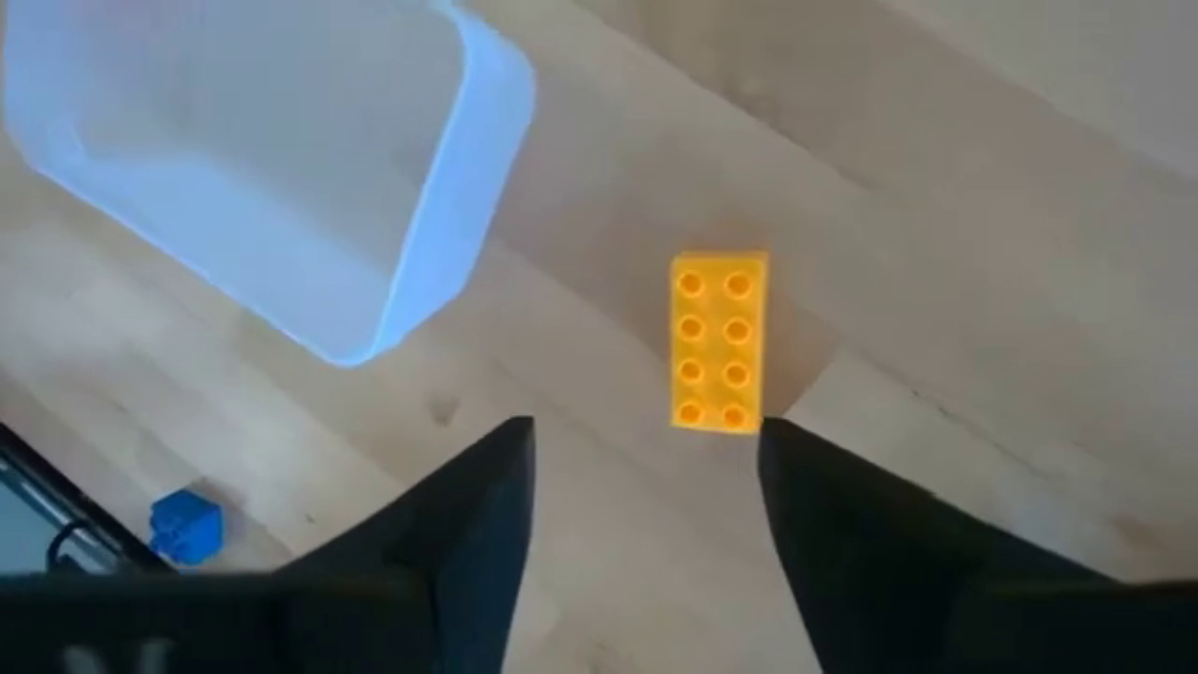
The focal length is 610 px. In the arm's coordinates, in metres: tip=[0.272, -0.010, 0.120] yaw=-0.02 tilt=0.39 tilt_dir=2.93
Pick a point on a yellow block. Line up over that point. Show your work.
Yellow block: at (717, 279)
Going straight down, the gripper lands at: (754, 303)
Error right in the image ≈ -0.013 m
Error up in the image ≈ 0.007 m
Image right, in the arm's axes = (cos(yaw), sin(yaw)) = (cos(-0.02), sin(-0.02)) = (1.000, -0.020)
Image up, in the arm's axes = (-sin(yaw), cos(yaw)) = (0.020, 1.000)
Move = error right × image right + error up × image up = -0.013 × (1.000, -0.020) + 0.007 × (0.020, 1.000) = (-0.013, 0.007) m
Target = tip + move = (0.272, -0.010) + (-0.013, 0.007) = (0.259, -0.003) m
Length of the move = √((-0.013)² + 0.007²) = 0.015 m
Lined up already (within 0.02 m)? 0.015 < 0.02, so yes
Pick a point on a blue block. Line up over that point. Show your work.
Blue block: at (184, 515)
Going straight down, the gripper lands at: (754, 303)
Error right in the image ≈ -0.317 m
Error up in the image ≈ -0.155 m
Image right, in the arm's axes = (cos(yaw), sin(yaw)) = (cos(-0.02), sin(-0.02)) = (1.000, -0.020)
Image up, in the arm's axes = (-sin(yaw), cos(yaw)) = (0.020, 1.000)
Move = error right × image right + error up × image up = -0.317 × (1.000, -0.020) + (-0.155) × (0.020, 1.000) = (-0.320, -0.149) m
Target = tip + move = (0.272, -0.010) + (-0.320, -0.149) = (-0.048, -0.159) m
Length of the move = √((-0.320)² + (-0.149)²) = 0.353 m
Lined up already (within 0.02 m)? 0.353 ≥ 0.02, so no
